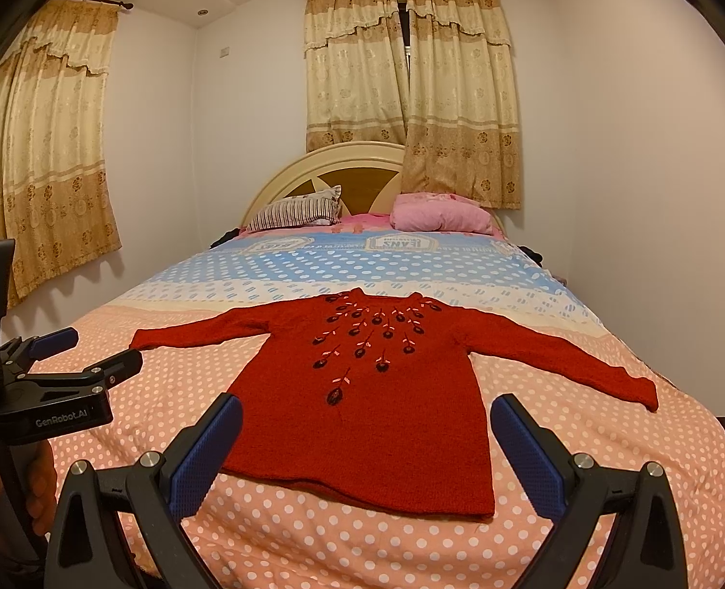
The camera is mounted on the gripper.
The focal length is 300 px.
In camera coordinates, the red sweater at (x=378, y=388) has a depth of 39.5 centimetres.
In camera coordinates, the dotted bed at (x=315, y=528) has a depth of 22.3 centimetres.
In camera coordinates, the point at (x=129, y=409) has a depth of 35.3 centimetres.
Measured from the camera, the farther of the point at (x=309, y=540) and the point at (x=271, y=274) is the point at (x=271, y=274).
Between the red sweater at (x=378, y=388) and the dotted bed at (x=315, y=528), the distance is 21.1 centimetres.
